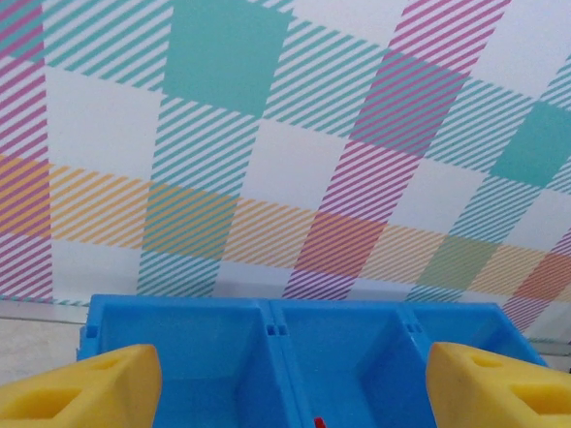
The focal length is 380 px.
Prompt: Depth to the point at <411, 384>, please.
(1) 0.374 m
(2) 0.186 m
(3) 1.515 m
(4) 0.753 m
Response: (1) 0.374 m

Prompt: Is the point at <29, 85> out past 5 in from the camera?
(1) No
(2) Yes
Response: (2) Yes

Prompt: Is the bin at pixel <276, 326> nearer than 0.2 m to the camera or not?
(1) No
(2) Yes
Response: (1) No

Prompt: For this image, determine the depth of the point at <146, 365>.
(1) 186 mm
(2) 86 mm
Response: (2) 86 mm

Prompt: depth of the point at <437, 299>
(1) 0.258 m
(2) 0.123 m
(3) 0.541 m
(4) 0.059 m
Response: (3) 0.541 m

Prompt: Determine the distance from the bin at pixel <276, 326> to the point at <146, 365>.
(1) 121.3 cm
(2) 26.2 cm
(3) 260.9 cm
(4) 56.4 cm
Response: (2) 26.2 cm

